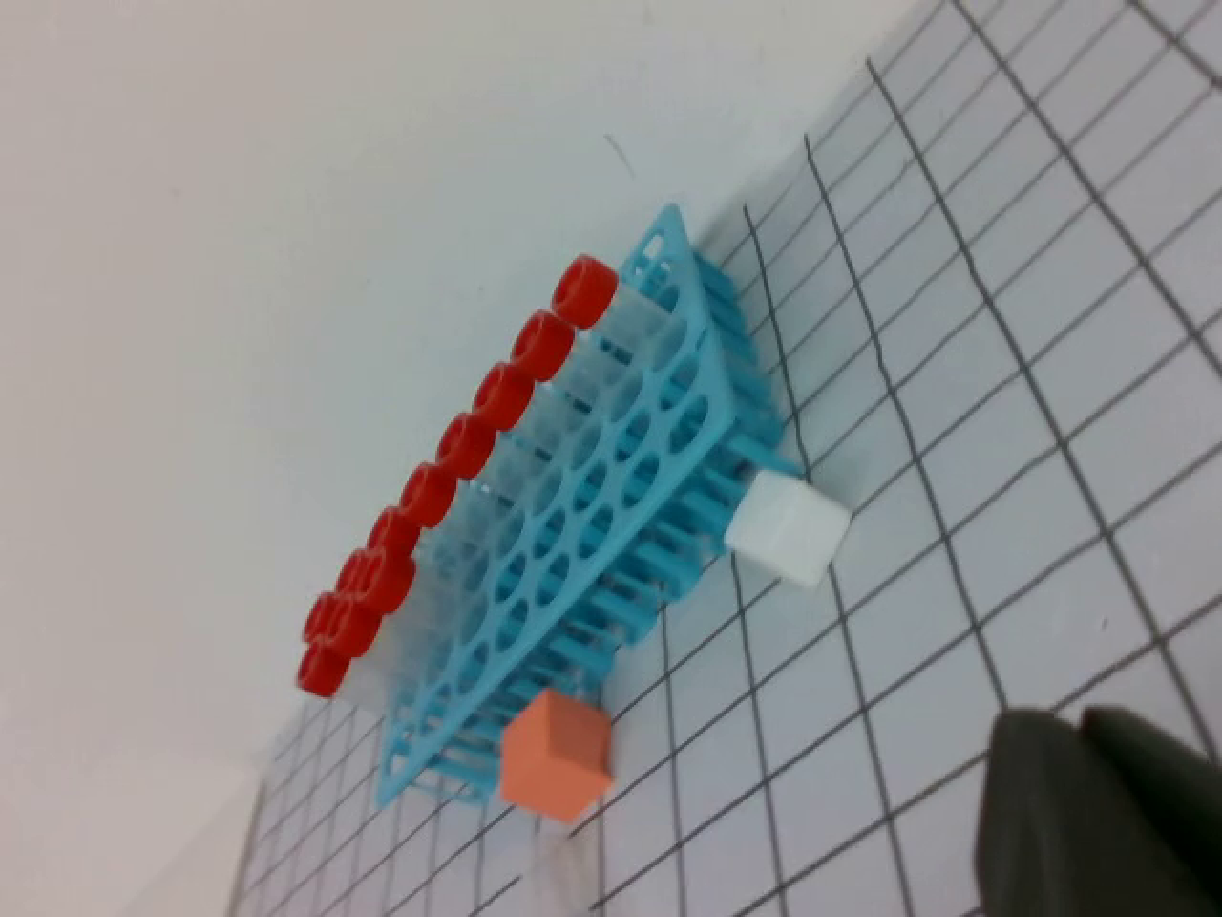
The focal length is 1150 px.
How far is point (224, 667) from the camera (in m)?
0.90
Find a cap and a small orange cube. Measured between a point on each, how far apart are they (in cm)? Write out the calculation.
Cap: at (545, 339), depth ≈ 50.2 cm
Small orange cube: at (558, 744), depth ≈ 47.8 cm
Gap in the image plane ≈ 17.1 cm
Depth gap = 50.2 - 47.8 = 2.4 cm
Distance = √(gap in the image plane² + depth gap²) = √(17.1² + 2.4²) = 17.3 cm
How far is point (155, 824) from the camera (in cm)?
102.4
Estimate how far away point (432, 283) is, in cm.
67.8
